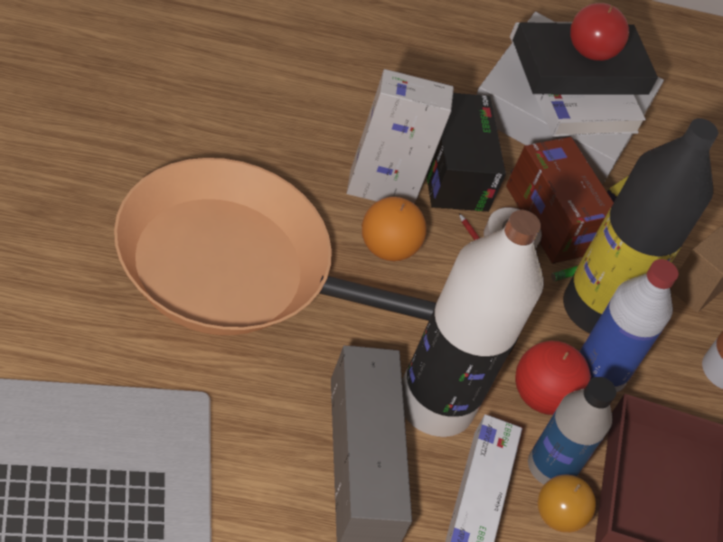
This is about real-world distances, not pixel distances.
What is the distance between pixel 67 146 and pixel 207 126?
0.173 meters

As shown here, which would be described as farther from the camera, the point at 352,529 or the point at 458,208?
the point at 458,208

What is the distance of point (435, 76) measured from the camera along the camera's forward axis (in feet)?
6.260

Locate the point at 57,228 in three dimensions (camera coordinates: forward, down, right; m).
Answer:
(1.618, -0.048, -0.337)

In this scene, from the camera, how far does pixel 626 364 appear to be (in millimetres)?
1605

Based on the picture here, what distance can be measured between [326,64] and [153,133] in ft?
0.873

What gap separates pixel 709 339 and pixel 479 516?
0.432 m

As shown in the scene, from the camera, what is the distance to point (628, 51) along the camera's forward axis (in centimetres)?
185.7

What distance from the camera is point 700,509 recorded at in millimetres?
1579

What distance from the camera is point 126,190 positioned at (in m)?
1.674

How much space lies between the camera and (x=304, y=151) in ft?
5.819

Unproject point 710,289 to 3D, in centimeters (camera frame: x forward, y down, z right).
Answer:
(172.3, 2.2, 41.2)

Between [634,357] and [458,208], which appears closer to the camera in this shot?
[634,357]

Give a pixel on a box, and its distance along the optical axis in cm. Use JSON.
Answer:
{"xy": [370, 446], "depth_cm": 145.7}

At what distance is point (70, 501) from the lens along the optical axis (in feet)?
4.615

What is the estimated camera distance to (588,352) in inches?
64.09

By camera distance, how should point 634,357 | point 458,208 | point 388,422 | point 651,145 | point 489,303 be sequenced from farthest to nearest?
1. point 651,145
2. point 458,208
3. point 634,357
4. point 388,422
5. point 489,303

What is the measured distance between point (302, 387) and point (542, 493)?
27.7 cm
